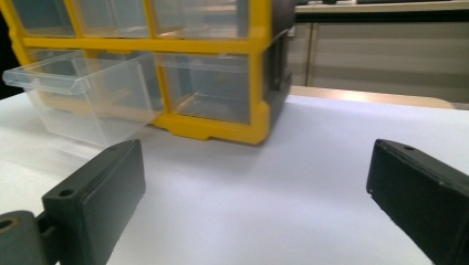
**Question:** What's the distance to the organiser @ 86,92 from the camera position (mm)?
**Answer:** about 217 mm

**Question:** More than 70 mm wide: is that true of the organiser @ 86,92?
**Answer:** yes

